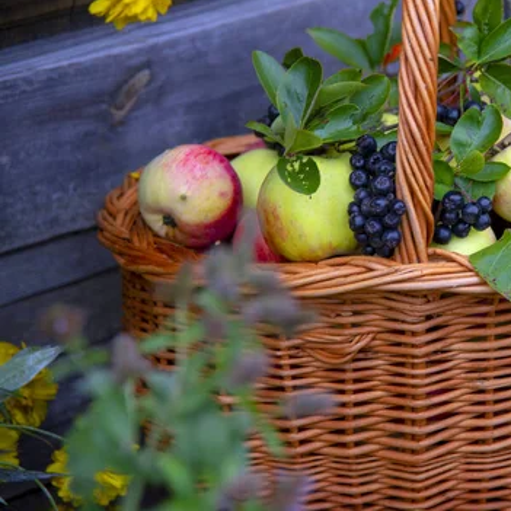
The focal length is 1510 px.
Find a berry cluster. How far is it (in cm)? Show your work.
Location: (374, 198)
Edge pixels: (370, 136), (379, 255)
Size in pixels = √((379 − 370)² + (255 − 136)²) = 119 px
True size ≈ 7.7 cm
Depth = focal length × true size / size in pixels = 1510 × 7.7 / 119 = 97.7 cm
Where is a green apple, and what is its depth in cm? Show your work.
Location: (309, 213)
Edge pixels: (272, 249), (351, 171)
Size in pixels = √((351 − 272)² + (249 − 171)²) = 111 px
True size ≈ 7.4 cm
Depth = focal length × true size / size in pixels = 1510 × 7.4 / 111 = 100.7 cm
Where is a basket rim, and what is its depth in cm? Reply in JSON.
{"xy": [441, 264], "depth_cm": 96.1}
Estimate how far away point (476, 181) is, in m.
1.02
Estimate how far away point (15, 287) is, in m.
1.20
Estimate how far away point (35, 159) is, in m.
1.18
